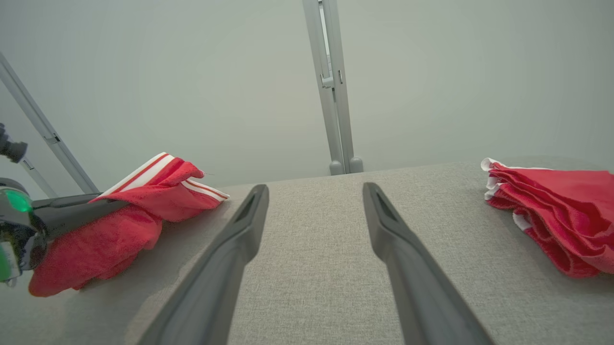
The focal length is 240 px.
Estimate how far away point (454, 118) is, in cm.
65.1
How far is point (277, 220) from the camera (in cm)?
34.7
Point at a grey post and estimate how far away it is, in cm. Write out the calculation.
Pixel: (339, 96)
Opposite edges: (317, 88), (346, 83)
Size in pixels = sqrt((346 - 317)^2 + (88 - 83)^2) = 29 px
Actual size: about 7.9 cm
Depth = focal length * actual size / size in pixels = 240 * 7.9 / 29 = 65.4 cm
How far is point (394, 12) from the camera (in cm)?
54.6
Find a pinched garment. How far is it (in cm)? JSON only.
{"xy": [130, 210], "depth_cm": 25.4}
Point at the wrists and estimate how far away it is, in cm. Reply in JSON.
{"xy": [230, 258], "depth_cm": 7.2}
